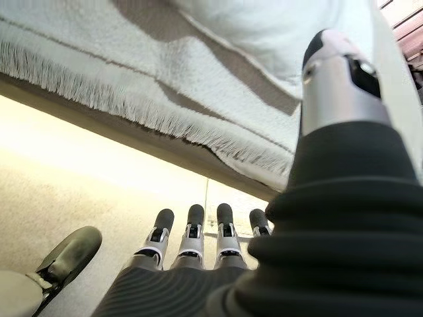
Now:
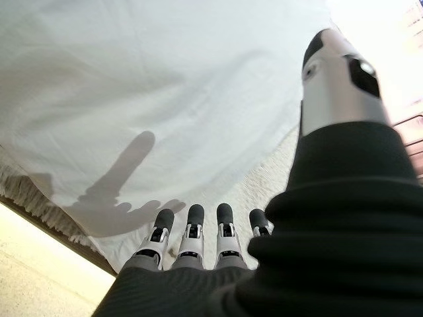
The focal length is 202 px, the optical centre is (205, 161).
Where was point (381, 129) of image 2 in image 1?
on the gripper
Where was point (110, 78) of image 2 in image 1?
out of view
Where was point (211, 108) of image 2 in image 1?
out of view
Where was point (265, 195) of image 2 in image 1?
[245, 23]
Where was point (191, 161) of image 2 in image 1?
out of view
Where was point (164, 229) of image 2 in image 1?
on the gripper
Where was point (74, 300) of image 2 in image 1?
[114, 178]
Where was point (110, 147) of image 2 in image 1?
out of view
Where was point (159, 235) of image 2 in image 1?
on the gripper
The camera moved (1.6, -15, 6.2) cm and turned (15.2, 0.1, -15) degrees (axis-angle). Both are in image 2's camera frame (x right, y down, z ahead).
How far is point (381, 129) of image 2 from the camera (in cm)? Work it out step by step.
Same point in image 1: it moves with the camera, so can't triangulate
Depth ~ 5.4 cm
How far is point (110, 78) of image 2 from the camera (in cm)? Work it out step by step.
Same point in image 1: out of view, so can't triangulate
Depth ~ 17.6 cm
